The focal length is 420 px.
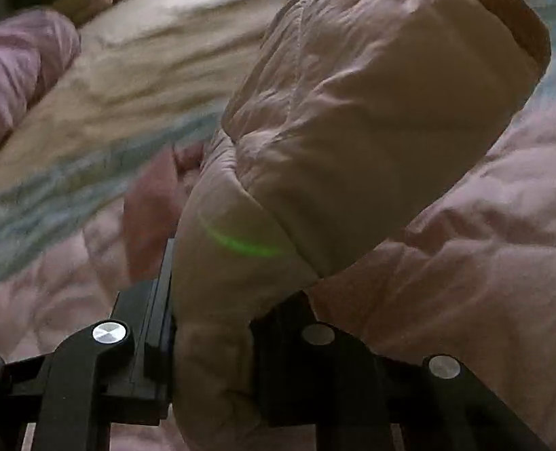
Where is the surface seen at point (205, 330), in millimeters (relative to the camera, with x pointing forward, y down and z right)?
(82, 22, -14)

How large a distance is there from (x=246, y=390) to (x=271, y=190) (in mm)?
41

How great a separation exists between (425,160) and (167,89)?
59.8cm

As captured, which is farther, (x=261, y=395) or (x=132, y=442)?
(x=132, y=442)

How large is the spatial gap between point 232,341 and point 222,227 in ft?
0.077

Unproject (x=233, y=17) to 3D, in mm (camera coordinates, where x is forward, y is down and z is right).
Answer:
(700, -382, -76)

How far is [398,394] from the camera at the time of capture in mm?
74

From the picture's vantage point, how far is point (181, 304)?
87 mm

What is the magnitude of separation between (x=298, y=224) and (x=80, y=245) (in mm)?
334

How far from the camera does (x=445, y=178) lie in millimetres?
78

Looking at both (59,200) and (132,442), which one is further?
(59,200)

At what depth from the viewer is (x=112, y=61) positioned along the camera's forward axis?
897mm

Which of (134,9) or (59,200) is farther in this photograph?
(134,9)

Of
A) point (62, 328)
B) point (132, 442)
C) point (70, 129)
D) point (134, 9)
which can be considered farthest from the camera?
point (134, 9)

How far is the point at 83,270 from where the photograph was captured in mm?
330

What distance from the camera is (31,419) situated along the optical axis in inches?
2.56

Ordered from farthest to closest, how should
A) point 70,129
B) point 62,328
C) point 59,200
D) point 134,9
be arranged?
1. point 134,9
2. point 70,129
3. point 59,200
4. point 62,328

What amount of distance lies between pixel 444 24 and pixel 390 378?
70mm

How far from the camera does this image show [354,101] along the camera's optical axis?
2.99 inches

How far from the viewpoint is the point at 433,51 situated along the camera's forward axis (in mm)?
72

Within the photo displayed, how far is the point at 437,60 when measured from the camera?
0.072 metres

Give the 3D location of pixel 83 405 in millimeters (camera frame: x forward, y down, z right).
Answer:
(60, 32, -31)

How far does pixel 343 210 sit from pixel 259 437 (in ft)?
0.174
